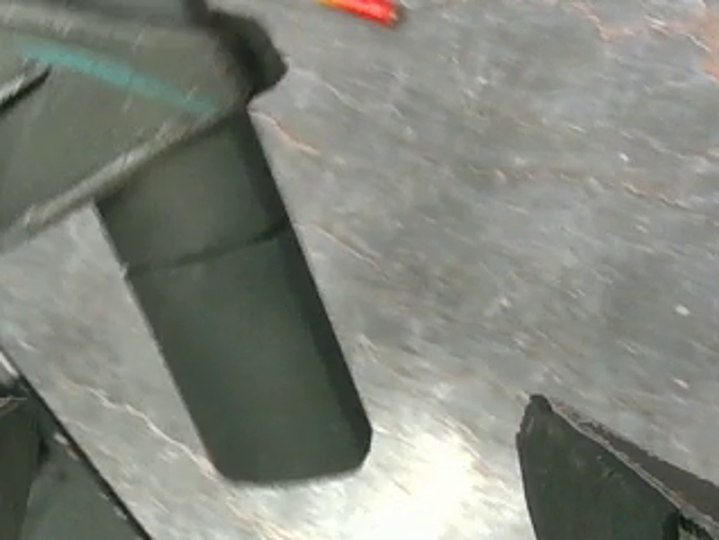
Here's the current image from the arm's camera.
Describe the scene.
A grey, veined surface fills most of the view, with a bright glare near the bottom. A dark object with a long, blocky part and a teal streak reaches in from the upper left, and more dark pieces show at the lower corners. The end of a small red and orange object pokes in at the top edge.
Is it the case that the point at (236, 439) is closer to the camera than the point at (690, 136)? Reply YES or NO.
YES.
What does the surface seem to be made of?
Grey veined stone, or a stone-look laminate
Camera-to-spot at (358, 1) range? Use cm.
Depth: 40.2cm.
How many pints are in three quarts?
There are six pints in three quarts.
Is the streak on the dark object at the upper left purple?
No, the streak is teal.
